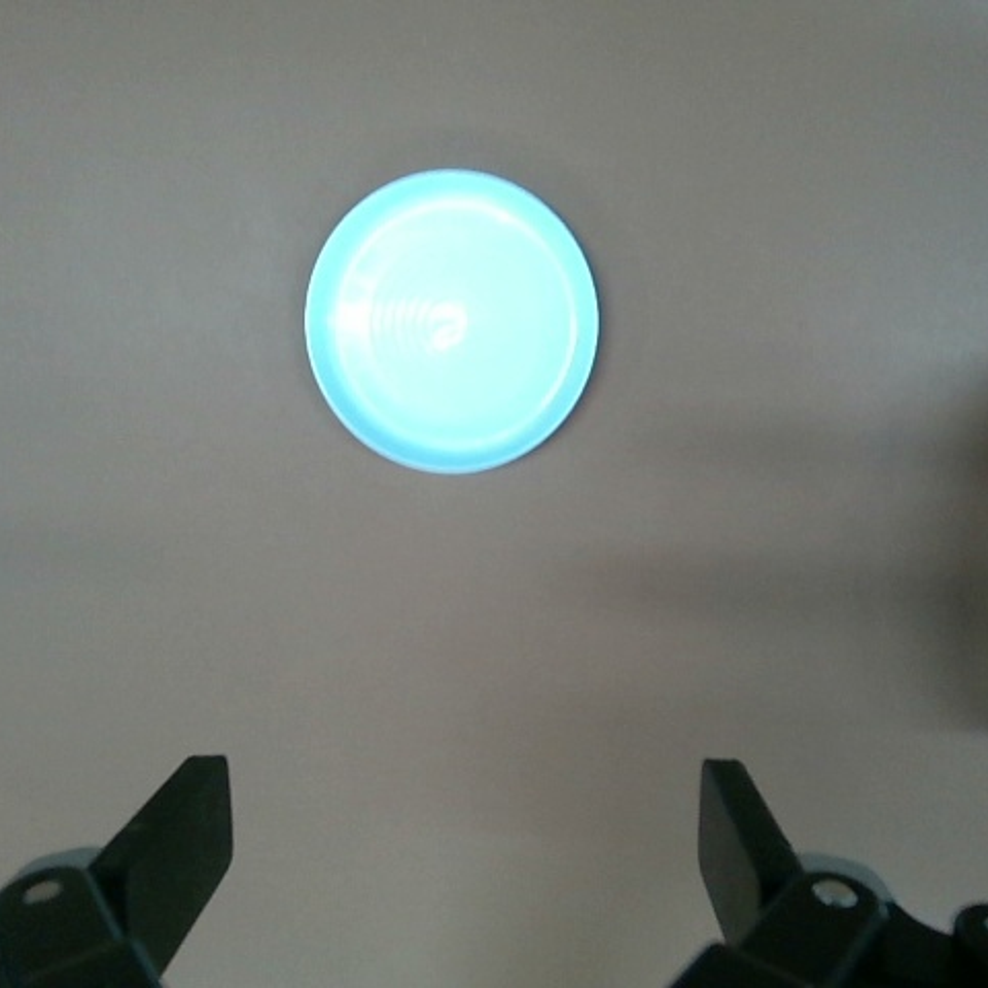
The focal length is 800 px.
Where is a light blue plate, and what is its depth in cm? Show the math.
Pixel: (451, 293)
Endpoints: (451, 171), (451, 472)
Size in the image = 472 - 171 = 301 px
Actual size ~ 18.7 cm
Depth = focal length * actual size / size in the image = 800 * 18.7 / 301 = 49.7 cm
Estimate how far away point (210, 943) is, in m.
0.61
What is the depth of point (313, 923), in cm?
59.9
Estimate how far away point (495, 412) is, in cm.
52.4
